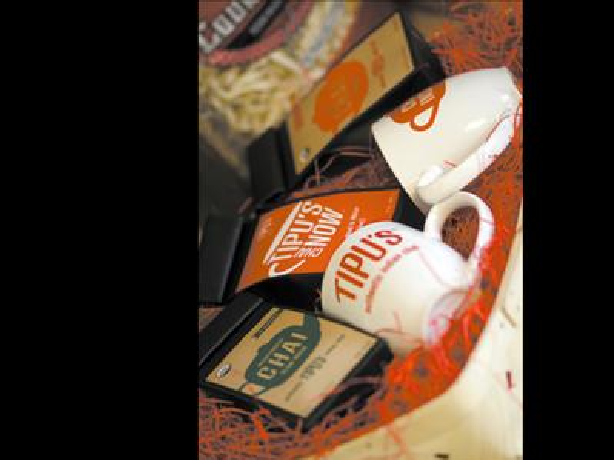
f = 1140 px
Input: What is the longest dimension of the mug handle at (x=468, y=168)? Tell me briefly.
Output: 84 millimetres end to end.
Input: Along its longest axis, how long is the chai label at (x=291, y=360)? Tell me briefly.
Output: Looks like 111 millimetres.
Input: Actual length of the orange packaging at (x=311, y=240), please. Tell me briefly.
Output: Probably 135 millimetres.
